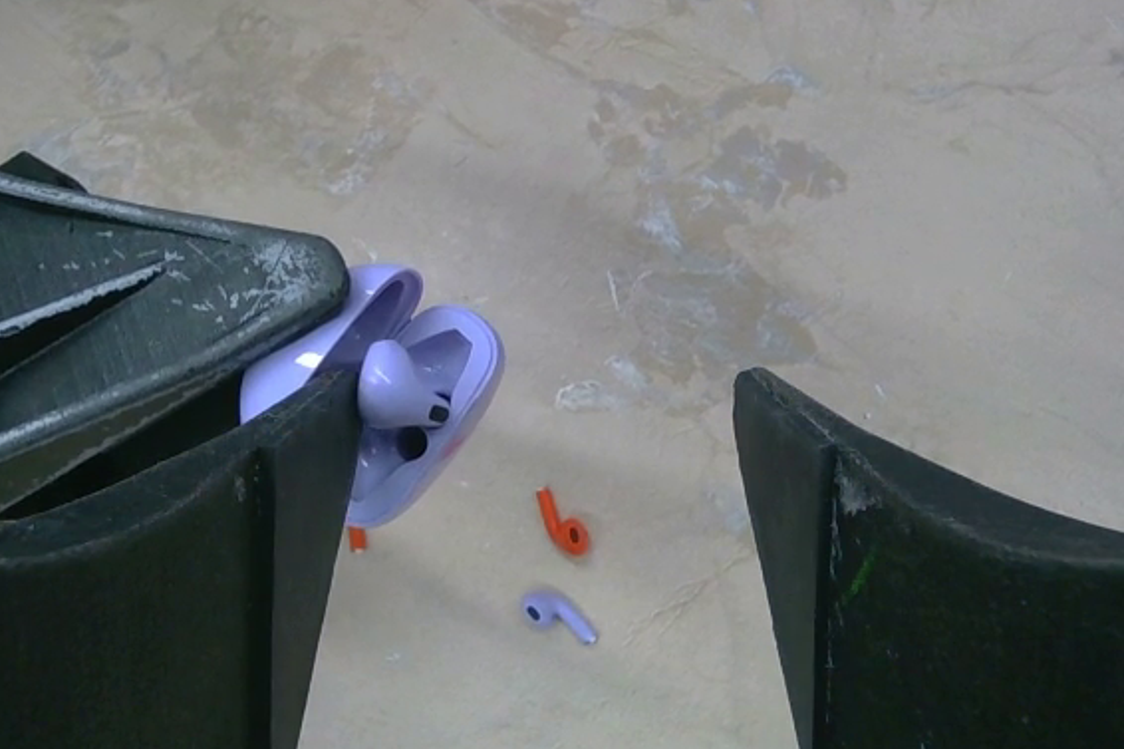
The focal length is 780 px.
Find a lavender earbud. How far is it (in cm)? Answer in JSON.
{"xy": [543, 604], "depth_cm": 31.6}
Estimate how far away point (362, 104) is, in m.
0.411
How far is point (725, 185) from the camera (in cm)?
37.3
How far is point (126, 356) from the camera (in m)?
0.138
